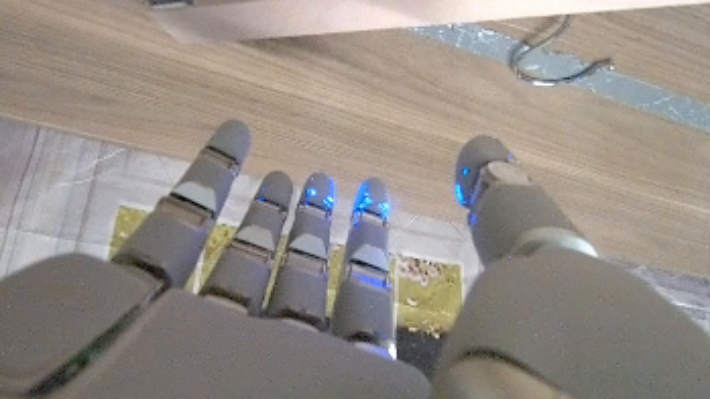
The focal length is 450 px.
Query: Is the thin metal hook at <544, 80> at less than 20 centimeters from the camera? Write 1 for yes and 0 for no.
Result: 0
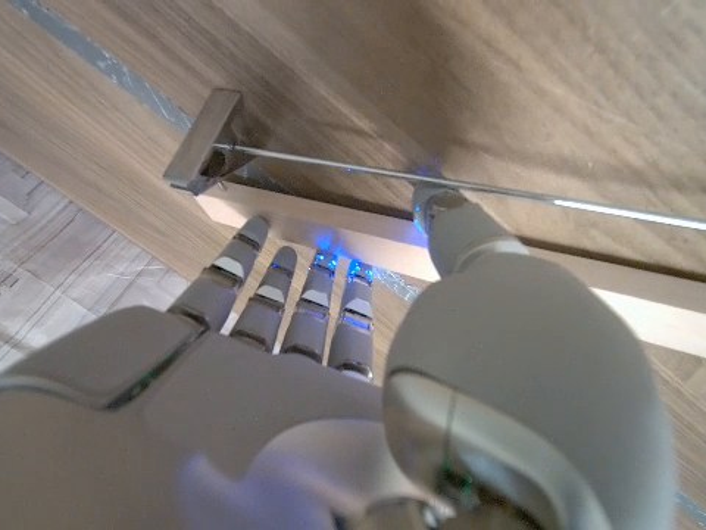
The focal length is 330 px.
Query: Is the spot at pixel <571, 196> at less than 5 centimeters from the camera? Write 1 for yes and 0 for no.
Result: 0
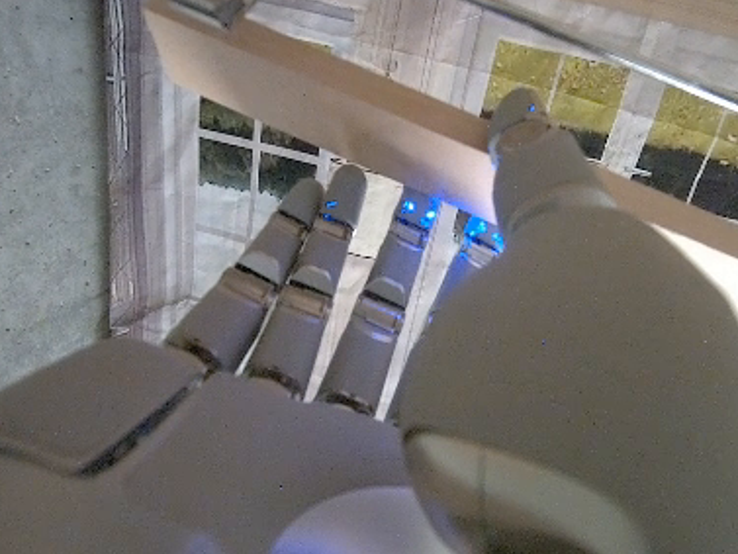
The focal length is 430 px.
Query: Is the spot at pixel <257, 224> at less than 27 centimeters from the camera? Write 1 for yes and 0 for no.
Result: 0
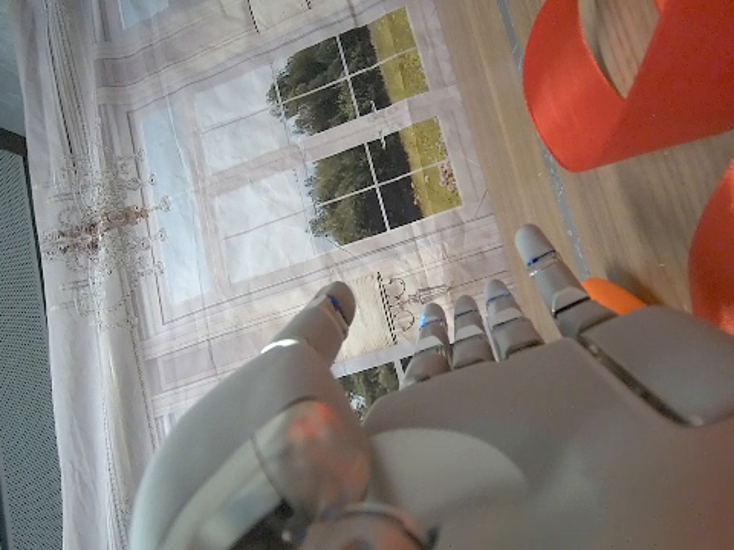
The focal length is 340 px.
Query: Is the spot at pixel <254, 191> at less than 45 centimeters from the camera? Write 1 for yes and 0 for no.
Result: 0
